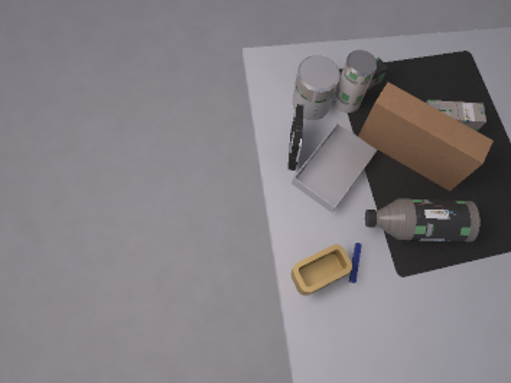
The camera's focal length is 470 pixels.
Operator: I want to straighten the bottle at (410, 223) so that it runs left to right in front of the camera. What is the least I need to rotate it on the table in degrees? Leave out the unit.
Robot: 2
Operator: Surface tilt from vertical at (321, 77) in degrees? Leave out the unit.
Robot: 90
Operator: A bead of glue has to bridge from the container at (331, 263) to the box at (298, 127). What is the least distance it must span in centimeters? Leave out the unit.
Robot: 15.5
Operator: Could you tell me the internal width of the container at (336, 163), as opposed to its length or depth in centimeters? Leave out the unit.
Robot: 8.4
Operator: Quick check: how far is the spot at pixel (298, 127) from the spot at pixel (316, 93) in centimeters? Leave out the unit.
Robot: 7.7
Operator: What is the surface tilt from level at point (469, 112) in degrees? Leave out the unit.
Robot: 0
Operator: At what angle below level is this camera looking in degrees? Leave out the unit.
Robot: 71
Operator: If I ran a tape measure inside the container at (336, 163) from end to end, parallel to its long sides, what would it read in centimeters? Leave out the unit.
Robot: 13.4
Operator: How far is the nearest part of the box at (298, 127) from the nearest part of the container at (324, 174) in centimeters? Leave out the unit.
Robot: 0.9
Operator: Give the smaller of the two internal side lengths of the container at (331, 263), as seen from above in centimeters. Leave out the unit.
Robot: 3.4
